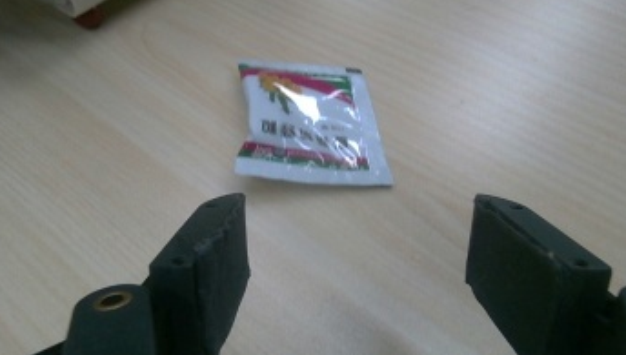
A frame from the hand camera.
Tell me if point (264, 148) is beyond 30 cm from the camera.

no

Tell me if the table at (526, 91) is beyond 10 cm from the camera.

yes

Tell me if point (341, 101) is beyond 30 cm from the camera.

no

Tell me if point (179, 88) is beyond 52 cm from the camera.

no

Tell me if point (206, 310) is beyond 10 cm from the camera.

no

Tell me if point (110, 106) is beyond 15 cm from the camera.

yes

